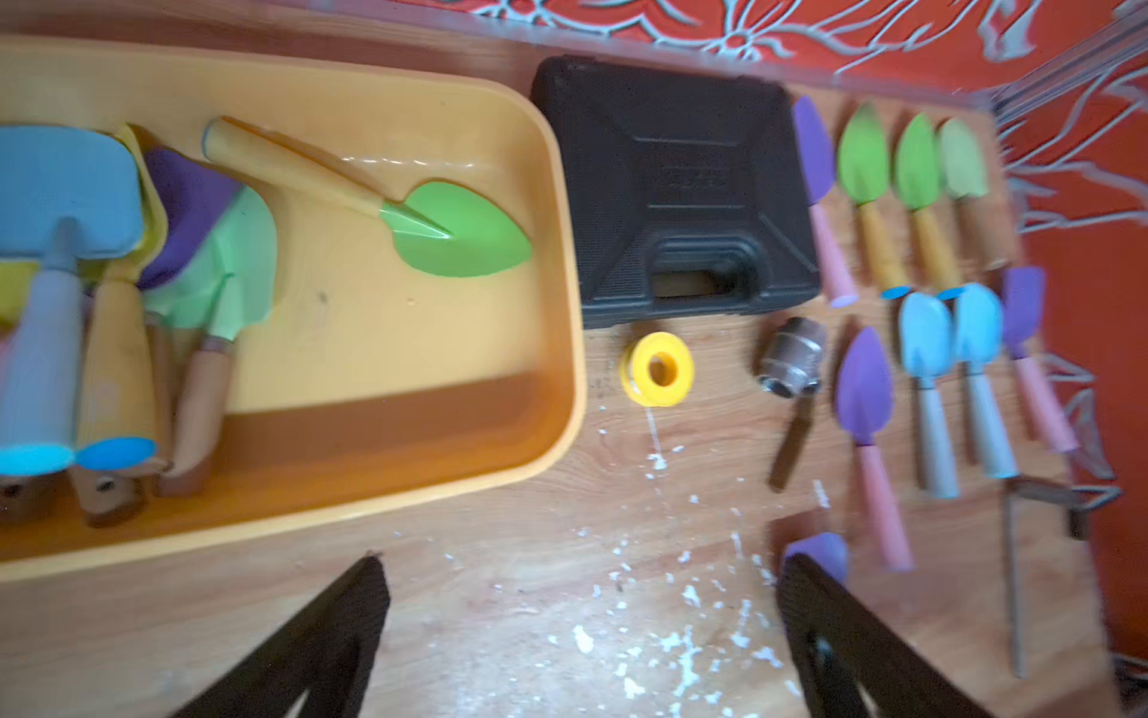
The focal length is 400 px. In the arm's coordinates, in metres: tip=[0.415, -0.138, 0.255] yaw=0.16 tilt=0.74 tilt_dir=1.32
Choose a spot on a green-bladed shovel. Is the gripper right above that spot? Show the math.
Green-bladed shovel: pixel (460, 230)
Going straight down, the gripper lands at: (491, 491)
Error right in the picture ~ -0.024 m
Error up in the picture ~ 0.175 m
Picture right, in the arm's axes = (cos(yaw), sin(yaw)) = (cos(0.16), sin(0.16)) = (0.987, 0.159)
Picture up, in the arm's axes = (-sin(yaw), cos(yaw)) = (-0.159, 0.987)
Move = error right * picture right + error up * picture up = -0.024 * (0.987, 0.159) + 0.175 * (-0.159, 0.987) = (-0.052, 0.169) m
Target = tip + move = (0.415, -0.138) + (-0.052, 0.169) = (0.363, 0.031) m
Length of the move = sqrt((-0.052)**2 + 0.169**2) = 0.177 m
Lined up (within 0.02 m)? 0.177 >= 0.02, so no
